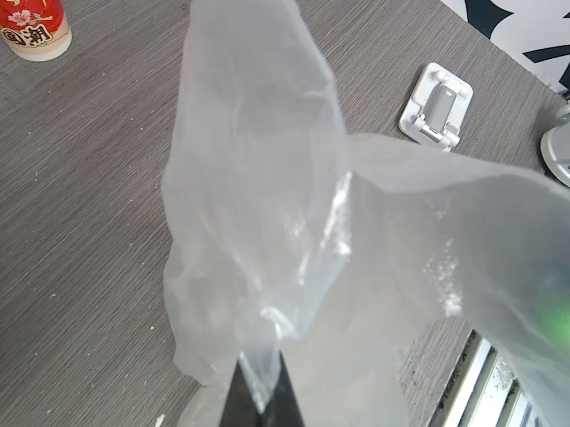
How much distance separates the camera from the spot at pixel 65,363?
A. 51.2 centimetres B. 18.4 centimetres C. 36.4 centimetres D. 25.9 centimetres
D
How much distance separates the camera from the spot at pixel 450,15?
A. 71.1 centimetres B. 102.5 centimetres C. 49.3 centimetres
C
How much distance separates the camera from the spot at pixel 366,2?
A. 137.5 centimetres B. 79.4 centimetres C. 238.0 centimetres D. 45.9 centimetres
D
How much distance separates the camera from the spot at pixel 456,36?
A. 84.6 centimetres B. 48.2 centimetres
B
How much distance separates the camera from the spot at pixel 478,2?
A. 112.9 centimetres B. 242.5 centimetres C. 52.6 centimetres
C
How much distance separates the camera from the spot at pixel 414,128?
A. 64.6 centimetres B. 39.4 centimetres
B
